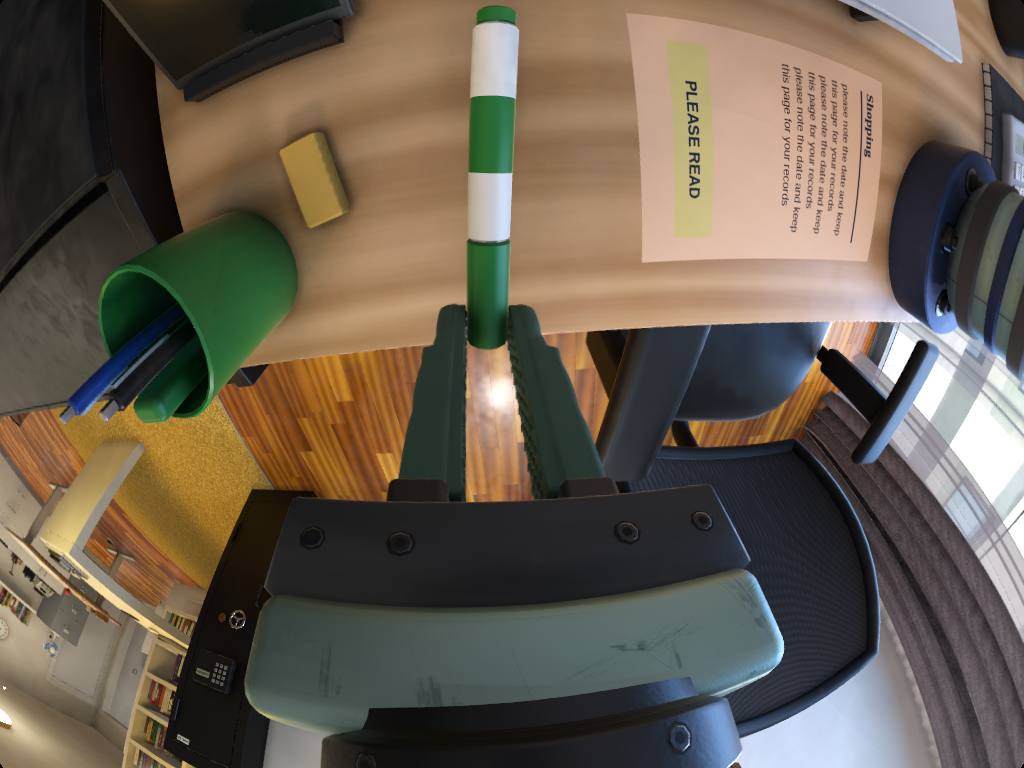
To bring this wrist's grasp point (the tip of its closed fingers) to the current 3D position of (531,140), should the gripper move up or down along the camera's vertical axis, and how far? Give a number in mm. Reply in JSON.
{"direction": "up", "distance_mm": 98}

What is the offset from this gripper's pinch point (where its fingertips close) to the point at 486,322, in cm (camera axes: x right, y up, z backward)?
(0.1, -0.3, 1.5)

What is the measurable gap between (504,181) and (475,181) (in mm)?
10

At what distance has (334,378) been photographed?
3.729 ft

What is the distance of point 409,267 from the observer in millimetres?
208

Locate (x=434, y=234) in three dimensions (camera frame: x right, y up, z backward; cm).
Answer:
(-4.3, 8.2, -19.8)

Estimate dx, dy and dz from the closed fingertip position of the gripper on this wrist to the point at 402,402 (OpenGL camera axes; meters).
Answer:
(-0.341, -0.087, -1.037)

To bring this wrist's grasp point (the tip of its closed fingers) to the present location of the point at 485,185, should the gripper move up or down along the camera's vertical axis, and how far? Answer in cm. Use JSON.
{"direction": "up", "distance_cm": 4.2}

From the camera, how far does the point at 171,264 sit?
112 mm

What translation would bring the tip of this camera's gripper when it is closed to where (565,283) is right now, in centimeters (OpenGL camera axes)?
(4.2, 3.2, -5.3)

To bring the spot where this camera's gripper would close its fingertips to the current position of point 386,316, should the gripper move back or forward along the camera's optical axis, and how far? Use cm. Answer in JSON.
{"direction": "forward", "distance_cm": 6.0}

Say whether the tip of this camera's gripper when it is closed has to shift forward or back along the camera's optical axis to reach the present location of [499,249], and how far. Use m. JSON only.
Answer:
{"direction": "back", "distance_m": 0.031}

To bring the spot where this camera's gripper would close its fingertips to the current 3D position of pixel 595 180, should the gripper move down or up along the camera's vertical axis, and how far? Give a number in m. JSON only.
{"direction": "up", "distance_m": 0.082}

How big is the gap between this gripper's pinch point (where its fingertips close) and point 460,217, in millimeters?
71

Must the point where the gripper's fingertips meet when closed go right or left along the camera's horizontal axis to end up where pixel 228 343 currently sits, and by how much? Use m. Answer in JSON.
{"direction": "left", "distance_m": 0.118}

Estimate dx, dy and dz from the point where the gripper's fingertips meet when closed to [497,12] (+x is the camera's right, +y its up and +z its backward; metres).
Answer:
(0.006, 0.096, 0.081)

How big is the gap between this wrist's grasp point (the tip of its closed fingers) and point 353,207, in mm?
106

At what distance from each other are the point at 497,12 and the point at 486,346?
0.129 meters

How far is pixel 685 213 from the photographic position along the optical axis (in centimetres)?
19.3

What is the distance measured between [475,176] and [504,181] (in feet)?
0.034
